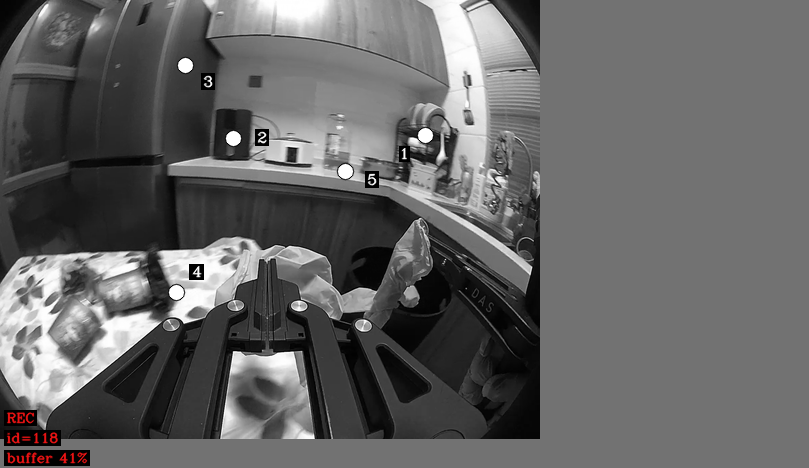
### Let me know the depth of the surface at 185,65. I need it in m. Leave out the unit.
0.723

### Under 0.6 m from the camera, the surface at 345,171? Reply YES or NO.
NO

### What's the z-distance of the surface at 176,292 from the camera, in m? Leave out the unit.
0.317

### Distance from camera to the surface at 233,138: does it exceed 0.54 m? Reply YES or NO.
YES

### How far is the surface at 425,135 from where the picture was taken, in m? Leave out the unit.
0.887

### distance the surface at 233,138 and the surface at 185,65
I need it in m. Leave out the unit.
0.482

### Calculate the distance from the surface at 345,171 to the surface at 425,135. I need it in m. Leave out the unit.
0.584

